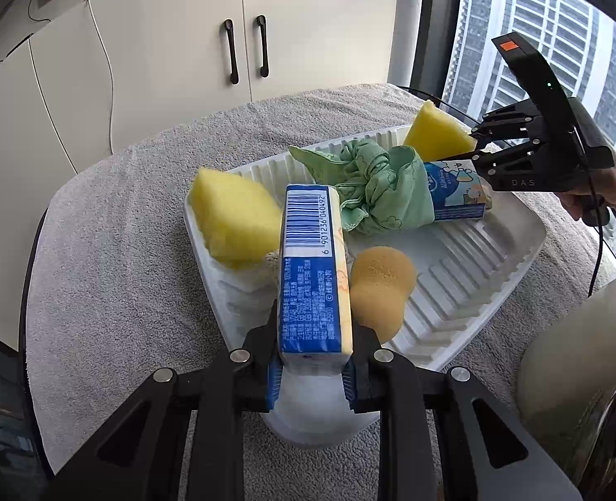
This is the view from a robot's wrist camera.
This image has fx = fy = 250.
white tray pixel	<497, 263>
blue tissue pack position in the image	<456, 189>
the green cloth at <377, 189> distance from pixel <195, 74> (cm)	40.0
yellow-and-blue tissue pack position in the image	<314, 276>
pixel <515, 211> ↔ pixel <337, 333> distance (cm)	22.9
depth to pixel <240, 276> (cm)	15.7
